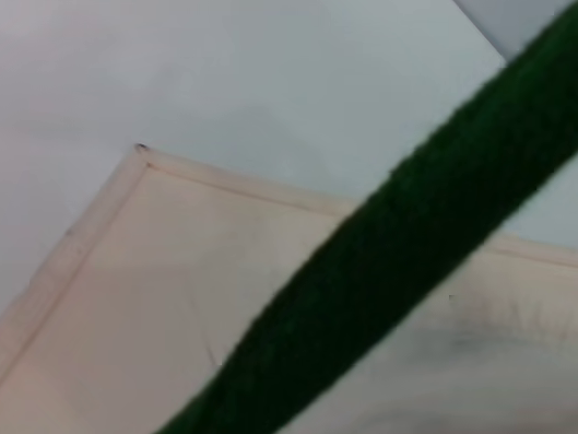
- farther from viewpoint the cream fabric seen at (201, 318) vs pixel (259, 117): pixel (259, 117)
- the cream fabric seen at (201, 318) → pixel (401, 372) length (centimeters): 9.8
- 3D dist pixel (189, 385) to pixel (290, 126) (centimeters): 19.2
- depth gap pixel (158, 0) vs pixel (215, 139) (centimeters): 9.8
- viewer distance to pixel (290, 126) (centimeters): 42.5
- d(pixel (259, 117), pixel (207, 303)) (centimeters): 15.0
- point-to-point distance pixel (215, 139)–pixel (158, 0) (centimeters): 16.0
